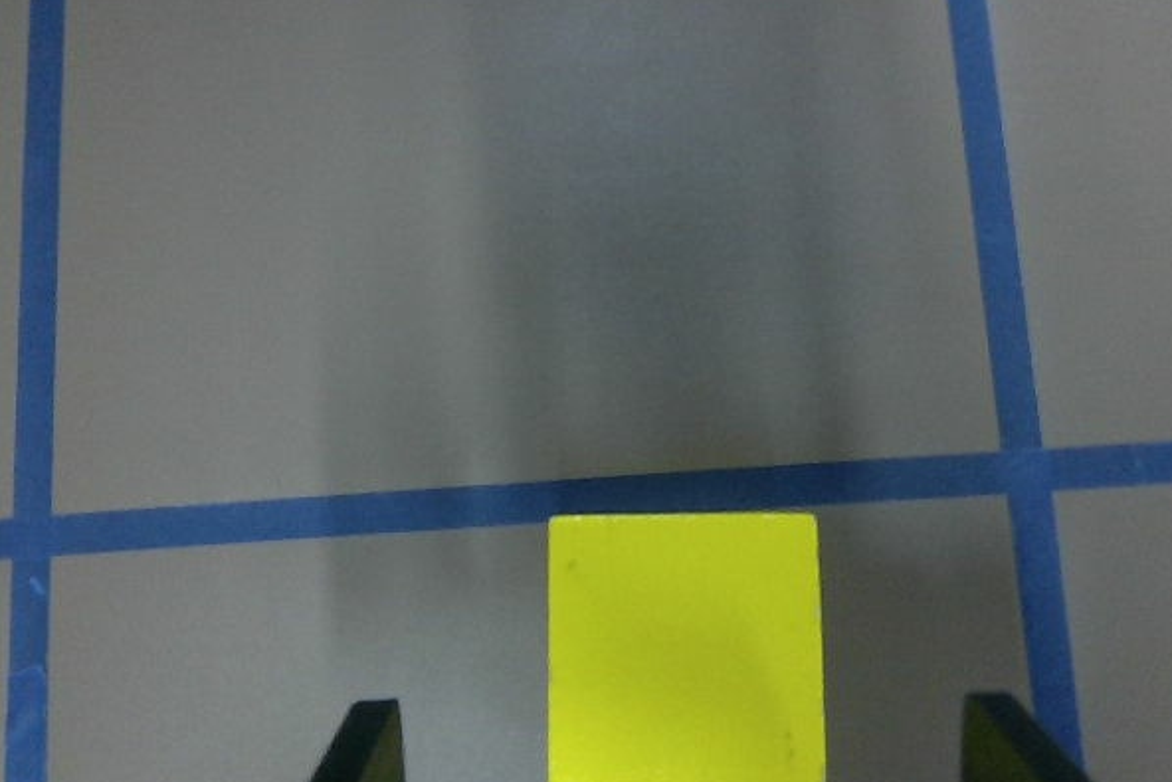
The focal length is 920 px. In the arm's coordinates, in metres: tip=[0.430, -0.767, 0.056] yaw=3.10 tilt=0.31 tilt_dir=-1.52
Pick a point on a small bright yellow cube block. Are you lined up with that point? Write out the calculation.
Small bright yellow cube block: pixel (683, 658)
Going straight down, the gripper lands at: (675, 712)
Offset right in the image ≈ 0.002 m
Offset up in the image ≈ 0.009 m
Image right, in the arm's axes = (cos(yaw), sin(yaw)) = (cos(3.10), sin(3.10)) = (-0.999, 0.042)
Image up, in the arm's axes = (-sin(yaw), cos(yaw)) = (-0.042, -0.999)
Move = offset right × image right + offset up × image up = 0.002 × (-0.999, 0.042) + 0.009 × (-0.042, -0.999) = (-0.002, -0.009) m
Goal = tip + move = (0.430, -0.767) + (-0.002, -0.009) = (0.428, -0.776) m
Length of the move = √((-0.002)² + (-0.009)²) = 0.009 m
Lined up (within 0.02 m)? 0.009 < 0.02, so yes
